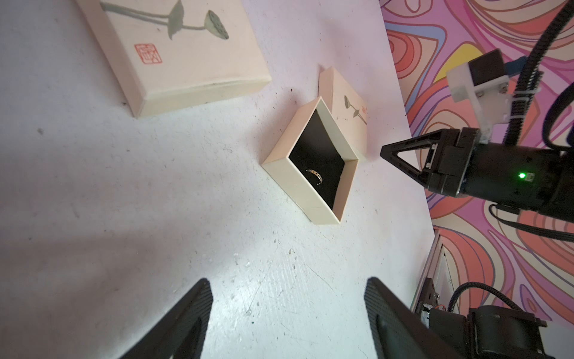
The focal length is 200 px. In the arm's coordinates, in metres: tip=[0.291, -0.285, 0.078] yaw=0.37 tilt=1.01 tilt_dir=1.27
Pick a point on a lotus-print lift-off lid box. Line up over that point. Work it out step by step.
Lotus-print lift-off lid box: at (182, 50)
Spot straight below the gripper: (223, 272)
Offset right in the image ≈ -0.054 m
Offset up in the image ≈ 0.111 m
Image right, in the arm's axes = (cos(yaw), sin(yaw)) = (cos(0.37), sin(0.37)) = (0.932, 0.362)
Image up, in the arm's axes = (-sin(yaw), cos(yaw)) = (-0.362, 0.932)
Move = offset right * image right + offset up * image up = -0.054 * (0.932, 0.362) + 0.111 * (-0.362, 0.932) = (-0.091, 0.084) m
Target = tip + move = (0.291, -0.285) + (-0.091, 0.084) = (0.200, -0.201) m
Length of the move = sqrt((-0.091)^2 + 0.084^2) = 0.124 m
Already lined up (within 0.02 m)? 0.124 >= 0.02, so no
